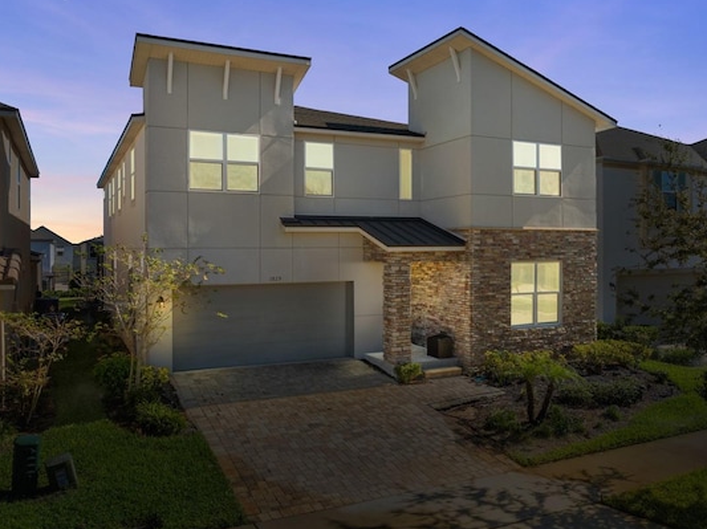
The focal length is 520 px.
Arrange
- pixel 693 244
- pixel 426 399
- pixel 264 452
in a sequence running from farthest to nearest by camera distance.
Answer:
pixel 426 399 → pixel 264 452 → pixel 693 244

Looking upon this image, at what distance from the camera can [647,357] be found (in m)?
16.8

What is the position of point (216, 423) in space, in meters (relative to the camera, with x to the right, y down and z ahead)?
(-2.81, 3.27, 10.75)

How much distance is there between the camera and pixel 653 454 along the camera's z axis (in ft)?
31.9

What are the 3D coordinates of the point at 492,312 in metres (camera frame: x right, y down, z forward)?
(4.08, 1.39, 15.24)

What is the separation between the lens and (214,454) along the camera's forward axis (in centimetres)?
921

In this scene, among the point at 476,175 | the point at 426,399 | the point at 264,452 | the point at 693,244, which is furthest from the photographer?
the point at 476,175

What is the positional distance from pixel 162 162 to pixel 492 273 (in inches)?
384

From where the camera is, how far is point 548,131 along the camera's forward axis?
16.3 meters

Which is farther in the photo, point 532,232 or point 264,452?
point 532,232

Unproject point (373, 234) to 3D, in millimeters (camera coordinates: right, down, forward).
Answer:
(563, -872, 14617)

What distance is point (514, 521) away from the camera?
719 cm

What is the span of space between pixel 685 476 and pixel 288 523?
6.50 meters

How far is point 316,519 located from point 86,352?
12.3 metres

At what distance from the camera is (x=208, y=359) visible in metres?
15.0

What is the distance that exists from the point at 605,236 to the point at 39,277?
30.2 meters

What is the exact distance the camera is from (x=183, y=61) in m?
13.5

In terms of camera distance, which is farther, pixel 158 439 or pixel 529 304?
pixel 529 304

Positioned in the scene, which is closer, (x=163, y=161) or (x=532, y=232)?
(x=163, y=161)

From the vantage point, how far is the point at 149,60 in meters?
13.1

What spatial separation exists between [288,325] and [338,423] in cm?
534

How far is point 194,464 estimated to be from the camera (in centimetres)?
866

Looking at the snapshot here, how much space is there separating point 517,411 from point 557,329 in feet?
18.3
